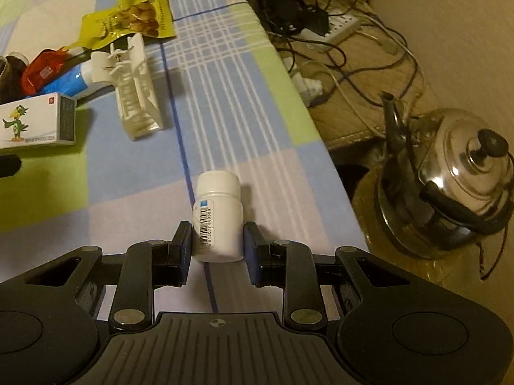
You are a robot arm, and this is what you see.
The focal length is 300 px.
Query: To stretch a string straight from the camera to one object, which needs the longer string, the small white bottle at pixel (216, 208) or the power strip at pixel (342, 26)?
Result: The power strip
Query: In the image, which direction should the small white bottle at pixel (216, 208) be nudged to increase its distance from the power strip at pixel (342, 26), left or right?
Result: Left
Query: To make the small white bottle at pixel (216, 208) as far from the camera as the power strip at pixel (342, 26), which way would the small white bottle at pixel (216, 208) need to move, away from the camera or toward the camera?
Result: Away from the camera
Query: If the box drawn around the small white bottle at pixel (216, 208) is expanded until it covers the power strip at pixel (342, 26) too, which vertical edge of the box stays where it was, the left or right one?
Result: Left
